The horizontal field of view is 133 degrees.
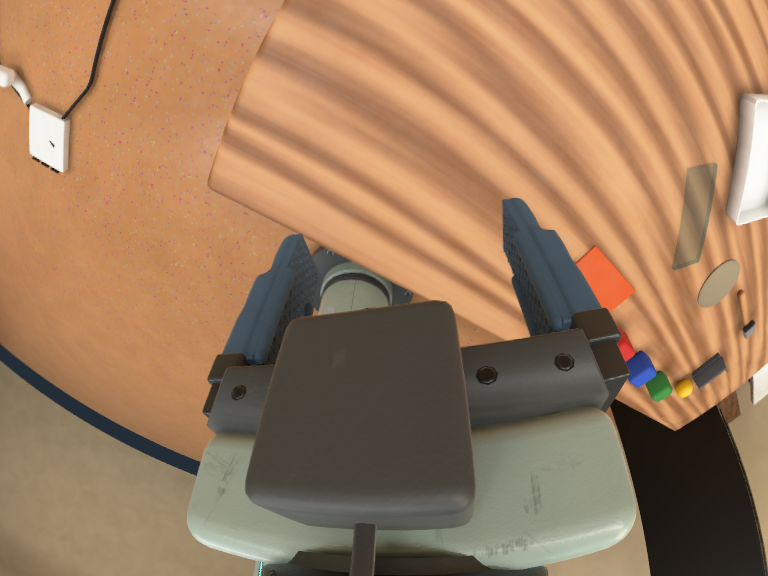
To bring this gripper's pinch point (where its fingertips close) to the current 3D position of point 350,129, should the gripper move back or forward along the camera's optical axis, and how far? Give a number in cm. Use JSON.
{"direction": "forward", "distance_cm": 11.9}

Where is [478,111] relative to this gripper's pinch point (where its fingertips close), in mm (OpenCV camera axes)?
(74, -134, 101)

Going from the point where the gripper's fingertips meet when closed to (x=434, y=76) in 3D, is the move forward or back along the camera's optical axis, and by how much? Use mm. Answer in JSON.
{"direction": "forward", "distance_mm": 83}

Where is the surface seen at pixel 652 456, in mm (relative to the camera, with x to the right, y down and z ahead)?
(1077, 676, 891)

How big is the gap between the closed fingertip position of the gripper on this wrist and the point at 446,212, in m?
0.189

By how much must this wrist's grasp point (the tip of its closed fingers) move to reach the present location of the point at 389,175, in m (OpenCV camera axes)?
(-0.004, -0.085, 0.149)

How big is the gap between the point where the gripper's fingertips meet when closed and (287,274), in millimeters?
58

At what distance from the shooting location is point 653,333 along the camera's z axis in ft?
1.465

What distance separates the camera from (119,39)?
26.93 inches

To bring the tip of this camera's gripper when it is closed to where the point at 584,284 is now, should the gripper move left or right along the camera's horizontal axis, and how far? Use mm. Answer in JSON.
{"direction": "right", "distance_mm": 53}

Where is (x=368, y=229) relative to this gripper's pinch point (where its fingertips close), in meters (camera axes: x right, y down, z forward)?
(-0.026, -0.039, 0.191)

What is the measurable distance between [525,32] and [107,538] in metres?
6.995

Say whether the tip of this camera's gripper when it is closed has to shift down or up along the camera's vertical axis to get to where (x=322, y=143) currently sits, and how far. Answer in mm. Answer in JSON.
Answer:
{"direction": "up", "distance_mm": 111}

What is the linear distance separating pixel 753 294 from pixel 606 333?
2.507 ft

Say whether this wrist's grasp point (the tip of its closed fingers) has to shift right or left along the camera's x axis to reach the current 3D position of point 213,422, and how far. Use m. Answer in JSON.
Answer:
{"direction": "left", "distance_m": 0.053}

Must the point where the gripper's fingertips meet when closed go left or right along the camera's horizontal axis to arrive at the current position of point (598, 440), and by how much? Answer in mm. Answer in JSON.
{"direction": "right", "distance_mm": 30}

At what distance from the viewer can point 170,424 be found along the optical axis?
2.938m

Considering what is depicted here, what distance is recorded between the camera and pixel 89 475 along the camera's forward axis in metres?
3.423

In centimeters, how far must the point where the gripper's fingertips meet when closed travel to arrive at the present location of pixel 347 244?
21.2

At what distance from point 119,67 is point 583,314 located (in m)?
1.511
